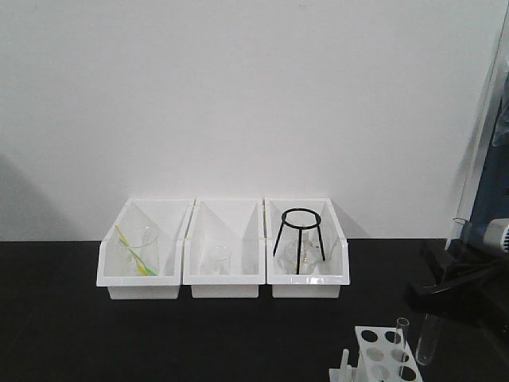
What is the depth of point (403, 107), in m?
0.840
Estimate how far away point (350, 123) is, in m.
0.844
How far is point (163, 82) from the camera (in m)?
0.809
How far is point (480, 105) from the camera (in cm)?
82.8
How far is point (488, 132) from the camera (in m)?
0.839
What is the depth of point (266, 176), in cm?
89.5
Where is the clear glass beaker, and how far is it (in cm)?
(143, 238), 92.2 cm
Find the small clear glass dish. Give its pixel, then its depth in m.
(219, 257), 0.879 m
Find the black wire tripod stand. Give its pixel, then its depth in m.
(284, 224), 0.919 m
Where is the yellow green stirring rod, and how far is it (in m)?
(141, 267), 0.829 m
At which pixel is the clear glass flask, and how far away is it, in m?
(301, 255), 0.841 m
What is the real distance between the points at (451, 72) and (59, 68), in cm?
80.4
